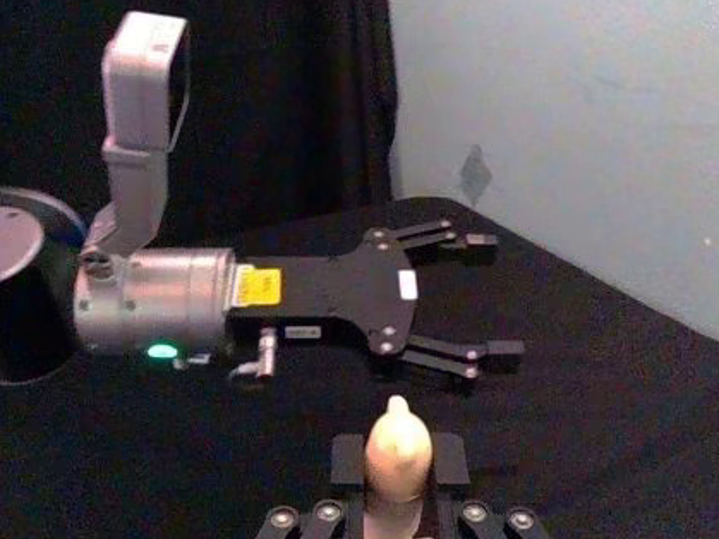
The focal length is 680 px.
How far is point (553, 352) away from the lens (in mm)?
530

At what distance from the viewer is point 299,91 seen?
957 millimetres

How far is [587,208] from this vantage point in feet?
2.10

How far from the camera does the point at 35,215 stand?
357 mm

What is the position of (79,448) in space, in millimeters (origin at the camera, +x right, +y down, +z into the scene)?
(-188, 121, 460)

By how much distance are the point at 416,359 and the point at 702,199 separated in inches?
12.34

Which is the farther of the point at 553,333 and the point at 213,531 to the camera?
the point at 553,333

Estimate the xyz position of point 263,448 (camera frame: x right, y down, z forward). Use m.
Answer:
(-0.063, 0.118, 0.451)

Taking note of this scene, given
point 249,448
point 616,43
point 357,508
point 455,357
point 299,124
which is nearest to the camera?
point 357,508

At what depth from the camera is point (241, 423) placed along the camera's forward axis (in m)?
0.48

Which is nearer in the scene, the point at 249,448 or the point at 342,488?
the point at 342,488

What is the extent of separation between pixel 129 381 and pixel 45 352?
18.7 centimetres

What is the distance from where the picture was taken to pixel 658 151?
54.1 centimetres

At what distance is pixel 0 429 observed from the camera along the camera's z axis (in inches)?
19.05

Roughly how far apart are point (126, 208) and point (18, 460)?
25.1cm

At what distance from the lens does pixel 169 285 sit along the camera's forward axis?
0.34 m

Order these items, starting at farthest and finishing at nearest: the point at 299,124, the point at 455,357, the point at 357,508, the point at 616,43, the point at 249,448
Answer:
the point at 299,124 > the point at 616,43 > the point at 249,448 > the point at 455,357 > the point at 357,508

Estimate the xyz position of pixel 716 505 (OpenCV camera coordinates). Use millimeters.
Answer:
(198, 131, 377)

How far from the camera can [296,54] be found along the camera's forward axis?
0.94 meters

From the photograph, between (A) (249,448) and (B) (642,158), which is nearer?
(A) (249,448)

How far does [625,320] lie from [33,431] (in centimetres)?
46.5

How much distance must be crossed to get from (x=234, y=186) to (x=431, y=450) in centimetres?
85.2

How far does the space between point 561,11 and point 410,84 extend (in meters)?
0.33
